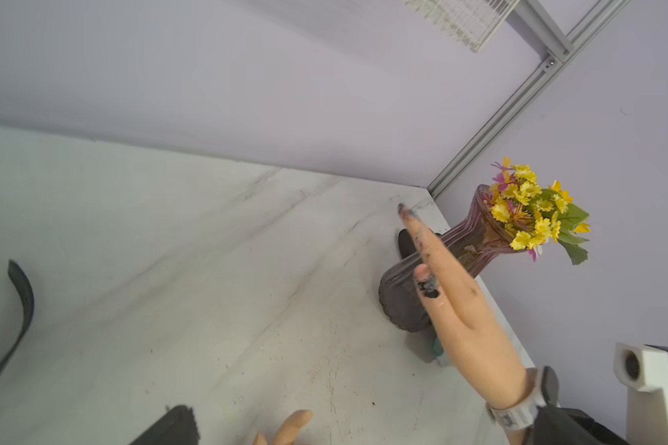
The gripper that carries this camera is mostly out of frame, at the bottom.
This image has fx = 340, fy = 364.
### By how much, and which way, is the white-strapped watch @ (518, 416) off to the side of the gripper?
4.6 inches right

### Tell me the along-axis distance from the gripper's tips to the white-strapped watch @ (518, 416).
4.4 inches

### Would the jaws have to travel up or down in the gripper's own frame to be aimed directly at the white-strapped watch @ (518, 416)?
down

